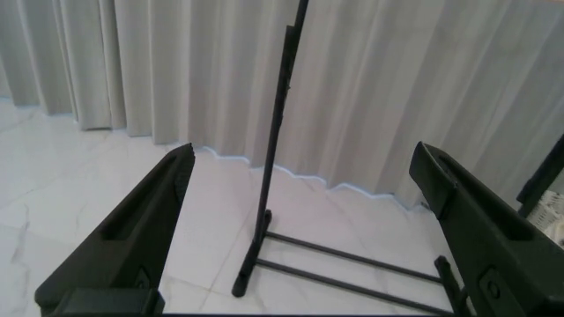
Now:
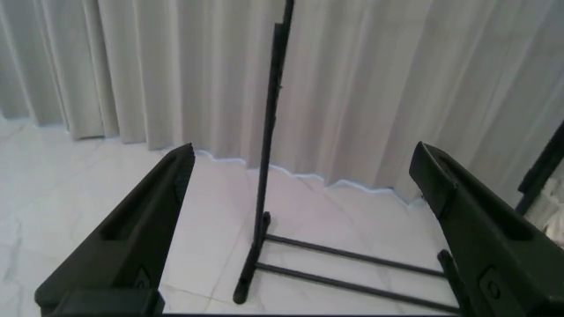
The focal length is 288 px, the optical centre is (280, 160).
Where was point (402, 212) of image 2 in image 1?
[401, 217]
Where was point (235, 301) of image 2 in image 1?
[234, 294]
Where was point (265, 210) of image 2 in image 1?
[267, 208]
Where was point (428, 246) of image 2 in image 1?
[426, 252]
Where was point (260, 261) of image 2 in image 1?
[260, 257]
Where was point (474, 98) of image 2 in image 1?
[478, 108]
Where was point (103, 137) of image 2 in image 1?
[110, 129]
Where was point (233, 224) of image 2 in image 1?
[235, 220]
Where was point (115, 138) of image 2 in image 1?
[122, 130]
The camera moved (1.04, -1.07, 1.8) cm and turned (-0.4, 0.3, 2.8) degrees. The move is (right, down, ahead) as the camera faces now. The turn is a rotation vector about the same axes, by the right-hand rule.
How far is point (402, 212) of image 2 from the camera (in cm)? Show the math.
In image 1: (401, 217)
Lens distortion: small
With the camera's turn undone = (401, 217) rotated by (0.4, -0.3, -2.8) degrees = (402, 209)
Parallax in y = 209 − 212 = -3 px, too small to triangulate
Depth by eye ≈ 136.8 cm
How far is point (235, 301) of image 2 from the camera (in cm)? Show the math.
In image 1: (234, 294)
Lens distortion: small
With the camera's turn undone = (234, 294) rotated by (0.4, -0.3, -2.8) degrees = (239, 294)
Parallax in y = 294 − 301 = -7 px, too small to triangulate
Depth by eye ≈ 83.3 cm
